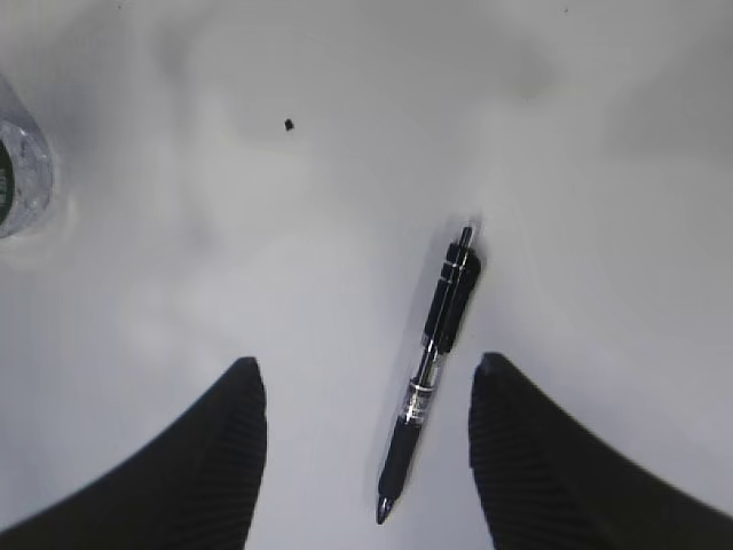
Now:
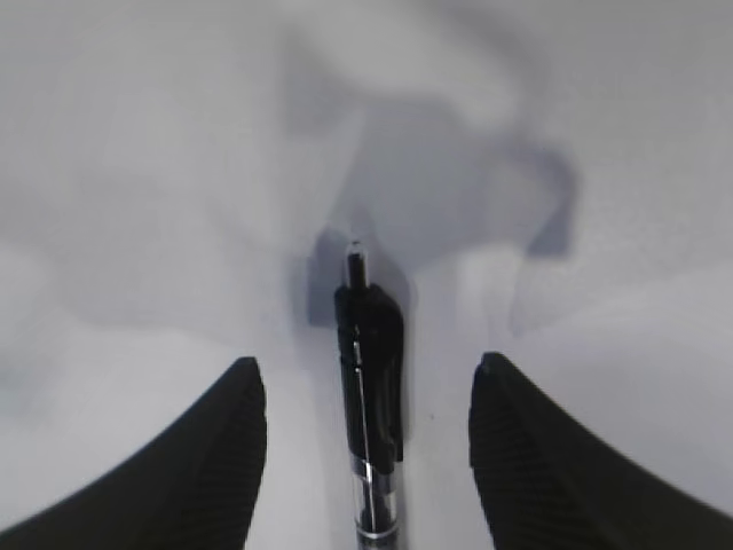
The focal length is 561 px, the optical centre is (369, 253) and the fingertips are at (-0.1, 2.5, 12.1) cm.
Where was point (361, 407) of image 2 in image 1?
[440, 307]
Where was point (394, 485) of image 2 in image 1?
[440, 364]
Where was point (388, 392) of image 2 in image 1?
[456, 308]
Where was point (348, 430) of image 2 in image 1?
[427, 318]
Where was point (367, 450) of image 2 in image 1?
[434, 333]
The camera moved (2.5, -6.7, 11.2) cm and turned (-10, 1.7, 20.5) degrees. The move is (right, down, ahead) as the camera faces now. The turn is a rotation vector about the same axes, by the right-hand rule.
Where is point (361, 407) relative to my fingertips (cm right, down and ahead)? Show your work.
Same point in image 1: (440, 307)
Lens distortion: small
With the camera's turn undone = (440, 307) rotated by (10, -1.7, -20.5) degrees = (421, 186)
Shift in y = 186 - 407 = -221 px
Pixels from centre = 186 - 253 = -67 px
Depth = (focal length × move down - pixels from centre × move ahead) / shift = (561 × (-6.7) - (-67) × 11.2) / (-221) = (-3758.7 - (-750.4)) / (-221) = -3008.3 / (-221) = 13.6 cm
Right of the camera = (x - centre x) × depth / focal length = (361 - 369) × 13.6 / 561 = -0.2 cm
Down from the camera = (y - centre y) × depth / focal length = (407 - 253) × 13.6 / 561 = 3.7 cm
From the fingertips = (right, down, depth) - fingertips = (-0.2, 3.7, 13.6) - (-0.1, 2.5, 12.1) = (-0.1, 1.2, 1.5) cm
Between the fingers? maybe
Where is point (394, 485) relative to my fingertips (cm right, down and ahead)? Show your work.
Same point in image 1: (440, 364)
Lens distortion: small
With the camera's turn undone = (440, 364) rotated by (10, -1.7, -20.5) degrees = (439, 238)
Shift in y = 238 - 485 = -247 px
Pixels from centre = 238 - 253 = -15 px
Depth = (focal length × move down - pixels from centre × move ahead) / shift = (561 × (-6.7) - (-15) × 11.2) / (-247) = (-3758.7 - (-168)) / (-247) = -3590.7 / (-247) = 14.5 cm
Right of the camera = (x - centre x) × depth / focal length = (394 - 369) × 14.5 / 561 = 0.6 cm
Down from the camera = (y - centre y) × depth / focal length = (485 - 253) × 14.5 / 561 = 6.0 cm
From the fingertips = (right, down, depth) - fingertips = (0.6, 6.0, 14.5) - (-0.1, 2.5, 12.1) = (0.7, 3.5, 2.4) cm
Between the fingers? no
